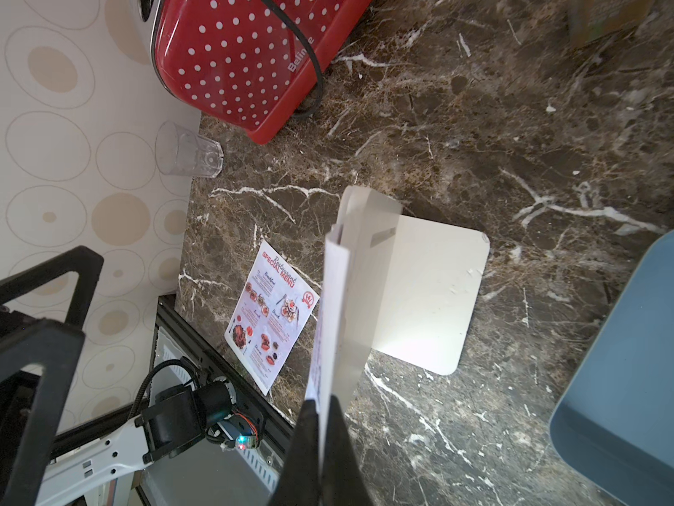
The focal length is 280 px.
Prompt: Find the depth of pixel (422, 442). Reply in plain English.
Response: From where the picture was taken, pixel (422, 442) is about 0.33 meters away.

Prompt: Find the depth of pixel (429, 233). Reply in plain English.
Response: From where the picture was taken, pixel (429, 233) is about 0.30 meters away.

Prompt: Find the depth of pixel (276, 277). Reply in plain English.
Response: From where the picture was taken, pixel (276, 277) is about 0.45 meters away.

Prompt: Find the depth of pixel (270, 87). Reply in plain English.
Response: From where the picture was taken, pixel (270, 87) is about 0.36 meters away.

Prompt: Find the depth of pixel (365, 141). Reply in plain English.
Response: From where the picture was taken, pixel (365, 141) is about 0.36 meters away.

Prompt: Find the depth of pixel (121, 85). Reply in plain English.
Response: From where the picture was taken, pixel (121, 85) is about 0.49 meters away.

